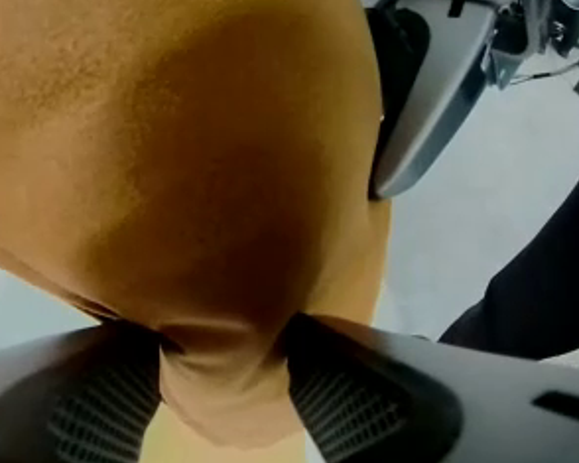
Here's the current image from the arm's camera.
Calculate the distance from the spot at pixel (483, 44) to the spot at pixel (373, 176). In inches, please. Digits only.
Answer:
2.8
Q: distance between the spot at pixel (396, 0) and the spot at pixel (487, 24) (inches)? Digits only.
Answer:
2.0
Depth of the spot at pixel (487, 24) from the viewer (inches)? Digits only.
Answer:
3.7
